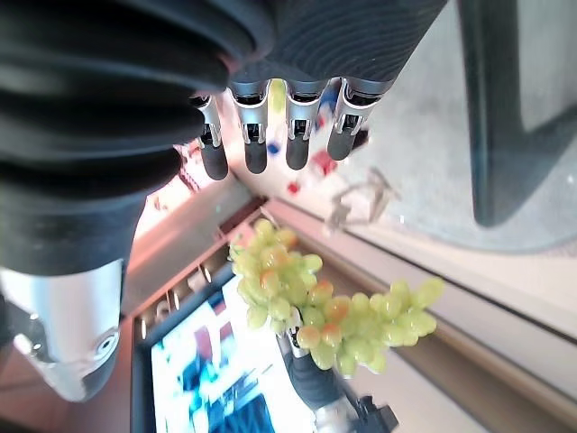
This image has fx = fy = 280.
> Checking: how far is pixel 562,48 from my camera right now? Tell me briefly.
31.2 cm.
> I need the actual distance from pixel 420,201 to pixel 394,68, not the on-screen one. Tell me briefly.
Roughly 69.9 cm.
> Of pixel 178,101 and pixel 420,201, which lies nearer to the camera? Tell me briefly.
Closer: pixel 178,101
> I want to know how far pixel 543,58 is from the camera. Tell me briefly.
About 33.5 cm from the camera.
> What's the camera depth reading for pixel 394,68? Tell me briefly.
Approximately 9.0 cm.
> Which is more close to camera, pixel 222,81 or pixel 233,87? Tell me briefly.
Pixel 222,81.
